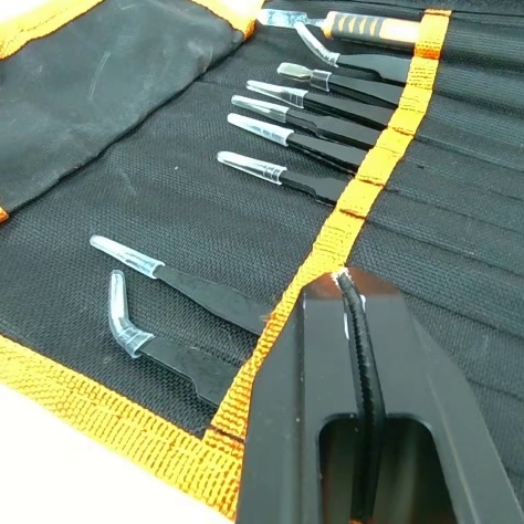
Operator: Not the length, the width: how wide is the orange-banded handle?
Robot: 1.1 cm
Operator: Of the two, the orange-banded handle and the tweezer at (223, 302), which one is farther back?
[A] the orange-banded handle
[B] the tweezer
Robot: A
Operator: Can you estimate how long the orange-banded handle is?
[A] 3.8 cm
[B] 7.1 cm
Robot: A
Operator: If you stretched a string from the orange-banded handle at (368, 29) straight to the tweezer at (223, 302), how long would it be?
[A] 9.1 cm
[B] 6.4 cm
[C] 4.4 cm
[D] 13.0 cm
Robot: D
